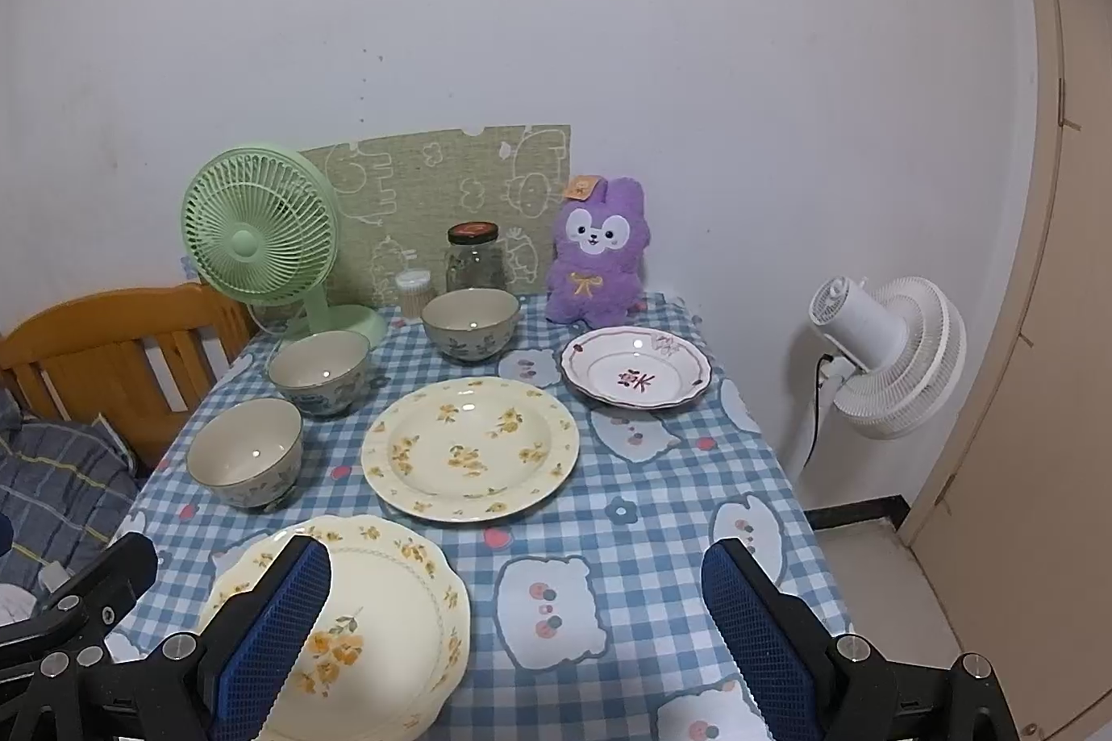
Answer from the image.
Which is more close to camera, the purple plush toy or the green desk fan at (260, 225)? Closer: the green desk fan
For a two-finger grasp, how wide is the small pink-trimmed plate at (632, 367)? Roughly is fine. Best guess: 17 centimeters.
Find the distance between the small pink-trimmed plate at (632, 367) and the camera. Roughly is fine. Approximately 60 centimeters.
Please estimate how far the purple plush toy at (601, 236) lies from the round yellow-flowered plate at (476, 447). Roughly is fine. It's about 35 centimeters.
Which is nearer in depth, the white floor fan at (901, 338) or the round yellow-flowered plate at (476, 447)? It's the round yellow-flowered plate.
